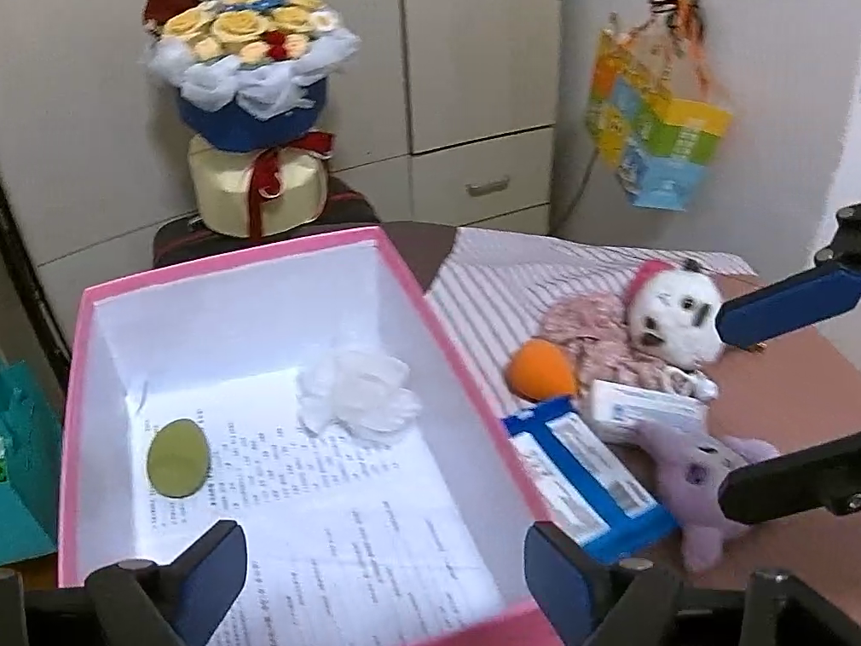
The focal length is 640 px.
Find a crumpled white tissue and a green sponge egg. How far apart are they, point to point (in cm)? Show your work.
Crumpled white tissue: at (359, 392), depth ≈ 39.6 cm
Green sponge egg: at (178, 458), depth ≈ 37.6 cm
Difference in the image plane ≈ 11.8 cm
Depth difference = 39.6 - 37.6 = 2.0 cm
Total distance = √(difference in the image plane² + depth difference²) = √(11.8² + 2.0²) = 12.0 cm
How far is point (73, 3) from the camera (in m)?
0.712
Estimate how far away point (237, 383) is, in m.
0.461
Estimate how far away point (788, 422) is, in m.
0.414
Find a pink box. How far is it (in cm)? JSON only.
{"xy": [452, 366], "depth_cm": 32.5}
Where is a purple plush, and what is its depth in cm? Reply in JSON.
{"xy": [704, 473], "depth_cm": 34.3}
